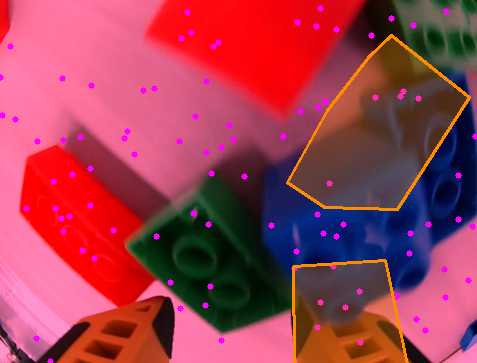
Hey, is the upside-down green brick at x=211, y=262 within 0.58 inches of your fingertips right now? No.
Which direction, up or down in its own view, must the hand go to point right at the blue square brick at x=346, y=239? Up.
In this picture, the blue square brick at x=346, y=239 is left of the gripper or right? Right.
